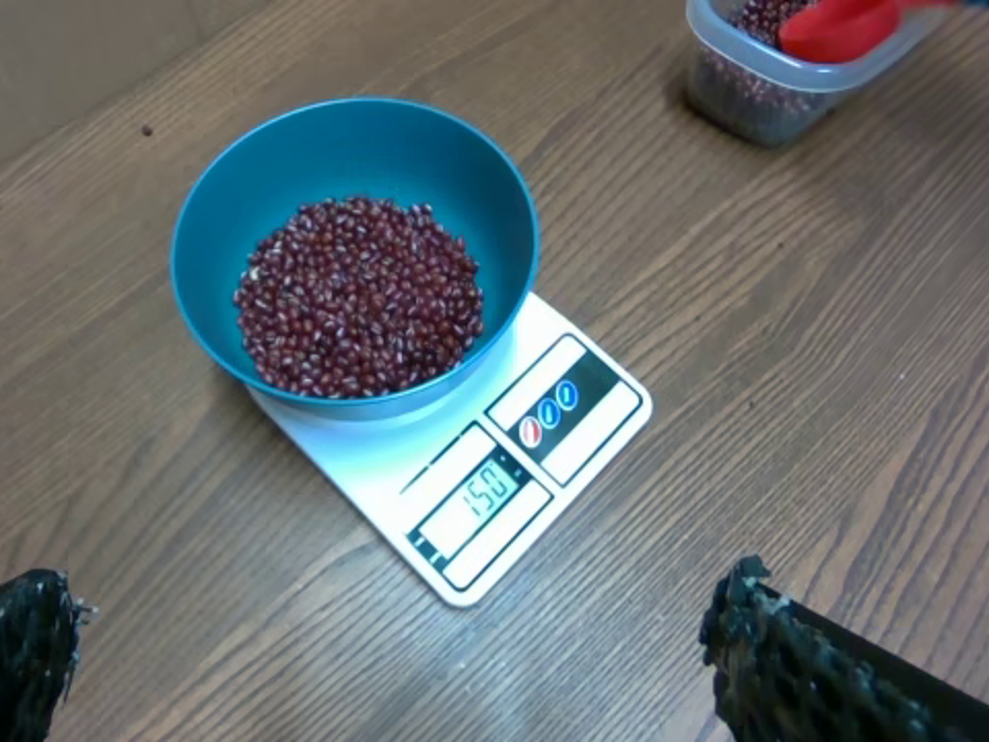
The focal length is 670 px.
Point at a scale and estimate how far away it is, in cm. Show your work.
Location: (460, 473)
Opposite edges: (354, 506), (551, 309)
Span in the image = √((551 − 354)² + (506 − 309)²) = 279 px
Actual span ≈ 15.1 cm
Depth = focal length × actual span ÷ span in the image = 670 × 15.1 ÷ 279 = 36.3 cm
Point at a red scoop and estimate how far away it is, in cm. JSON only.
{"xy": [835, 31], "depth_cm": 39.8}
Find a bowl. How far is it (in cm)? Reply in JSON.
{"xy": [378, 147], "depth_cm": 35.5}
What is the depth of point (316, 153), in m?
0.353
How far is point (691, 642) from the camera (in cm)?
31.5
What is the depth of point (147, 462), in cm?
36.9
